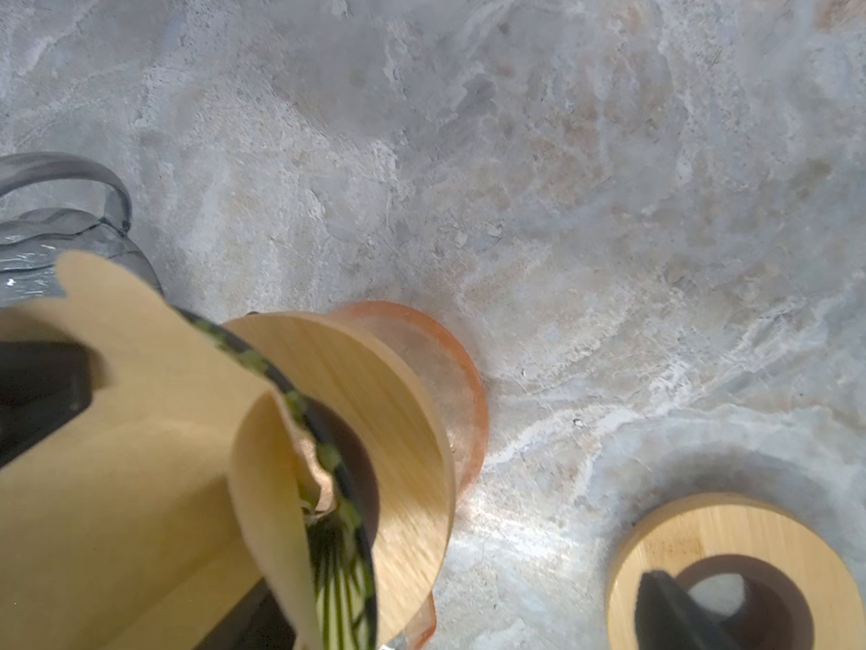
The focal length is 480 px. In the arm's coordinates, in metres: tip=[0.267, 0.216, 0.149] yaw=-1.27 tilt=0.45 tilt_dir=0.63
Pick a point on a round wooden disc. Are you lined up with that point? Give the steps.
Round wooden disc: at (339, 365)
Going straight down, the gripper lands at: (506, 422)
Gap right in the image ≈ -0.041 m
Gap up in the image ≈ 0.038 m
Image right, in the arm's axes = (cos(yaw), sin(yaw)) = (cos(-1.27), sin(-1.27)) = (0.296, -0.955)
Image up, in the arm's axes = (-sin(yaw), cos(yaw)) = (0.955, 0.296)
Move = gap right × image right + gap up × image up = -0.041 × (0.296, -0.955) + 0.038 × (0.955, 0.296) = (0.024, 0.050) m
Goal = tip + move = (0.267, 0.216) + (0.024, 0.050) = (0.291, 0.266) m
Length of the move = √(0.024² + 0.050²) = 0.055 m
Lined up (within 0.02 m)? 0.055 ≥ 0.02, so no
